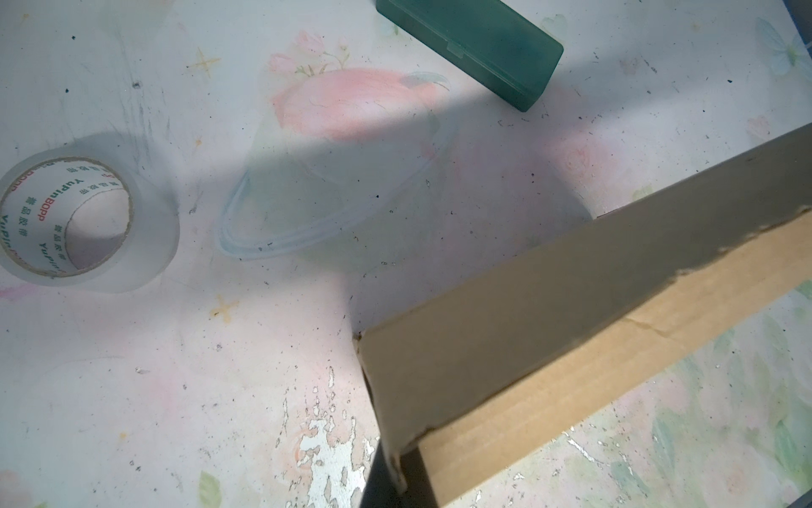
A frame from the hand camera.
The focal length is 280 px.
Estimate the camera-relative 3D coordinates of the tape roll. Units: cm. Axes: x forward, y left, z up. (21.9, 25.5, 6.3)
